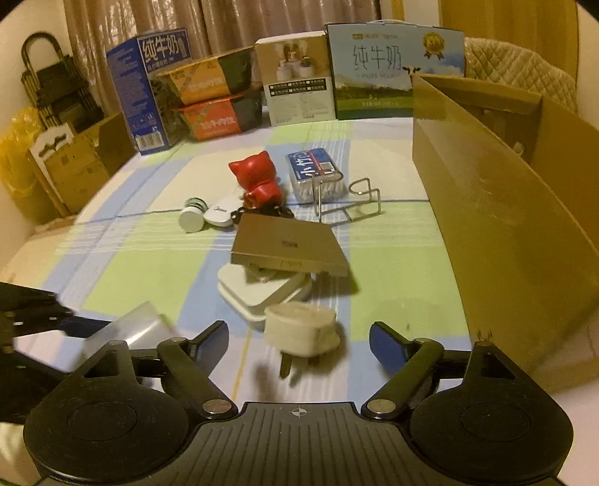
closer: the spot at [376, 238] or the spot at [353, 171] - The spot at [376, 238]
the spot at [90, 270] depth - 28.9 cm
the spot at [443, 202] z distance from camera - 23.0 cm
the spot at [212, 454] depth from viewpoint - 4.2 cm
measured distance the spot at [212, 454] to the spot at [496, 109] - 42.0 cm
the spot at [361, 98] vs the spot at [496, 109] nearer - The spot at [496, 109]
